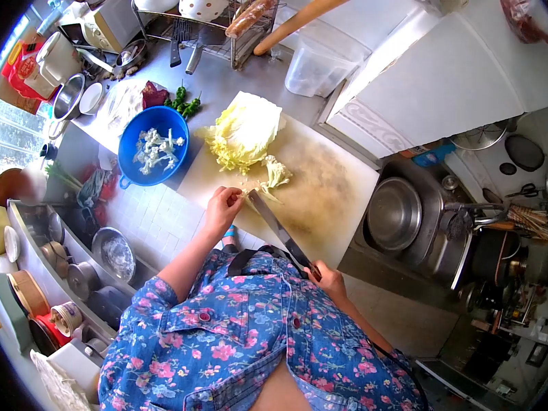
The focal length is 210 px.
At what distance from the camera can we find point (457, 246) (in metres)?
0.83

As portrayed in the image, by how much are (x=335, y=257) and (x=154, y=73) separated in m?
0.83

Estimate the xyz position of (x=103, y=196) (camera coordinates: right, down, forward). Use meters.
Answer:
(-1.245, -0.050, 1.151)

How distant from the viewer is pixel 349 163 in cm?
59.3

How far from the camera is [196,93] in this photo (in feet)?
1.85

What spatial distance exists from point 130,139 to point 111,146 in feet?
0.46

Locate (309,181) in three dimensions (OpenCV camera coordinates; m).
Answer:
(0.099, -0.065, 0.576)

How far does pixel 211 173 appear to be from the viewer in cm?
54.5

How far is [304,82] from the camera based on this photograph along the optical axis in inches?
21.18

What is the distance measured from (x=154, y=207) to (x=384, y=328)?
205.8 centimetres

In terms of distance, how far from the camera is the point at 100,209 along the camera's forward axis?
116.7cm

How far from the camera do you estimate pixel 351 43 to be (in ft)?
1.32

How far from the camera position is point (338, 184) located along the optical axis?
586 millimetres

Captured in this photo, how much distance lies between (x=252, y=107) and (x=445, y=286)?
3.748ft

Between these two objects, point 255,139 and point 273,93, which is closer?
point 255,139

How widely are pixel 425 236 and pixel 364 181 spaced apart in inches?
18.04

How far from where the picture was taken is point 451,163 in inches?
22.86

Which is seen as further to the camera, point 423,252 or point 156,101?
point 423,252

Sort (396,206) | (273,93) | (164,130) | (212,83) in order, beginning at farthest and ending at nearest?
(396,206), (273,93), (212,83), (164,130)

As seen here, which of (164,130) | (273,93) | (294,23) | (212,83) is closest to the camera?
(294,23)

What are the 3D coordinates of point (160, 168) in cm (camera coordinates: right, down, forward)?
(-31.3, -9.8, 50.9)

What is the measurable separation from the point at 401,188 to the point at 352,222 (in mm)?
511
